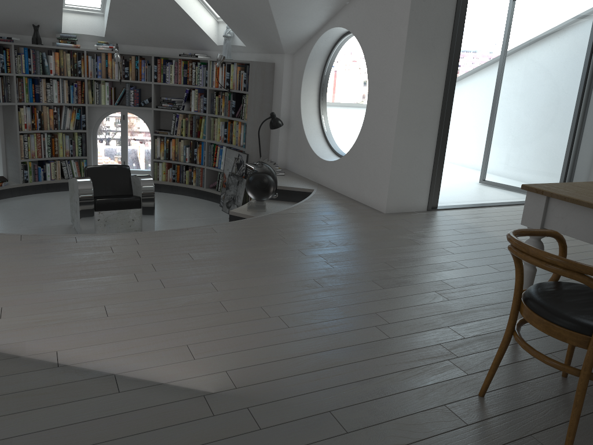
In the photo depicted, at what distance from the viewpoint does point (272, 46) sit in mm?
6487

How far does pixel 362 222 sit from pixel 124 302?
2443 mm

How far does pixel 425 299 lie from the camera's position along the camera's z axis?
10.0ft

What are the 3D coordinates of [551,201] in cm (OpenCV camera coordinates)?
(122, -2, 245)

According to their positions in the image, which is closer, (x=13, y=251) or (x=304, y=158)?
(x=13, y=251)

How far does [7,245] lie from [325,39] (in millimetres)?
4097

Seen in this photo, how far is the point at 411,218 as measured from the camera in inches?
192

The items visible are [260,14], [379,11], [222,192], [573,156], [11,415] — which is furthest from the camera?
[222,192]

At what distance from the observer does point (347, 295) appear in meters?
3.04

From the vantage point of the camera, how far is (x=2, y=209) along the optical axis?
21.3ft

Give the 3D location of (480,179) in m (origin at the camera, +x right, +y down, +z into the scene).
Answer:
(2.46, -0.36, 6.87)

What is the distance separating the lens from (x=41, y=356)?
2189mm

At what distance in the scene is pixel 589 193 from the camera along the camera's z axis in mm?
2442

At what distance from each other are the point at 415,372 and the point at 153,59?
256 inches

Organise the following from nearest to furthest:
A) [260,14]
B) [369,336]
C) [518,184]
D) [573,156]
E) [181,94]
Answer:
[369,336] < [260,14] < [573,156] < [181,94] < [518,184]

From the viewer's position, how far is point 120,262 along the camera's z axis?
129 inches

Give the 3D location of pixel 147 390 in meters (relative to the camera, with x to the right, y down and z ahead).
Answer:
(-0.58, 0.72, 2.01)

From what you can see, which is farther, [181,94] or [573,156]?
[181,94]

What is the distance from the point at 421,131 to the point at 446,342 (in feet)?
9.11

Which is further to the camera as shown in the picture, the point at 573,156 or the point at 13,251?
the point at 573,156

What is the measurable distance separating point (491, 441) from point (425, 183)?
346 cm

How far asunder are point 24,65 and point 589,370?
734cm

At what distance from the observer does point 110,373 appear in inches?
82.9
